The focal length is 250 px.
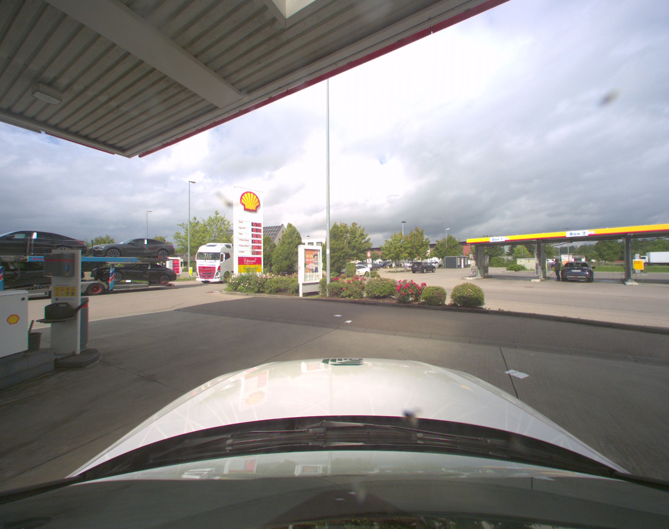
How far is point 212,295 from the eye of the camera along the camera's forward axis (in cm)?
1477

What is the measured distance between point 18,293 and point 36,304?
356 millimetres

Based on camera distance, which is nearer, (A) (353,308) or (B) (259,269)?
(A) (353,308)

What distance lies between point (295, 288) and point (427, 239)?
33416 mm

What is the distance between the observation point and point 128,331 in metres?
6.27

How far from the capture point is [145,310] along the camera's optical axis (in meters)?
9.73

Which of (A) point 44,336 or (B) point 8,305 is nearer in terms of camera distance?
(B) point 8,305

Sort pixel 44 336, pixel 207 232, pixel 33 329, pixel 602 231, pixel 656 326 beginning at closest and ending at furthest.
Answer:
pixel 33 329 → pixel 44 336 → pixel 656 326 → pixel 602 231 → pixel 207 232

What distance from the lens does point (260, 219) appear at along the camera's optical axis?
59.9ft

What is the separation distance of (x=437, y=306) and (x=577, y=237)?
20908 mm

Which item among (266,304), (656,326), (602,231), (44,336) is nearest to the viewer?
(44,336)

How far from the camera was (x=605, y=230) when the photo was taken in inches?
657

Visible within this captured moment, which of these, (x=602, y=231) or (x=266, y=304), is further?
(x=602, y=231)

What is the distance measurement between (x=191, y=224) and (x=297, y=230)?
48382mm

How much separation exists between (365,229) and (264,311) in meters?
24.8

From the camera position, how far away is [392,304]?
9354 millimetres

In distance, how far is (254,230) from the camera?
1800cm

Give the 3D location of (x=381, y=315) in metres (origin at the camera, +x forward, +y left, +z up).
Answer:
(7.68, -1.28, -1.58)

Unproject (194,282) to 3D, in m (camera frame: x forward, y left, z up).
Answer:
(26.09, 15.06, -2.02)

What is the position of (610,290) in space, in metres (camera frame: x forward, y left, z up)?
(13.92, -15.10, -1.51)

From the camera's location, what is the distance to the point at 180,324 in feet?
23.7

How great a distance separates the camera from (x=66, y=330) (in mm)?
4227

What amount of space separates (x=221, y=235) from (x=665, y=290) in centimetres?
6660
